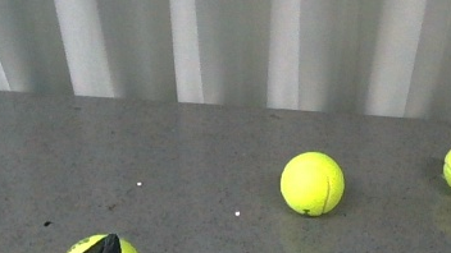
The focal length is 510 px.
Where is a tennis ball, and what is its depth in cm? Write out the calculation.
Position in the image: (313, 175)
Opposite edges: (281, 184), (344, 184)
Span in pixels = 344 − 281 = 63 px
Physical span ≈ 6.6 cm
Depth = focal length × physical span ÷ span in pixels = 510 × 6.6 ÷ 63 = 53.4 cm
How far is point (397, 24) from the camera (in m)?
0.685
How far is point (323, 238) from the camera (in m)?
0.524
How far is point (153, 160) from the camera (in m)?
0.630
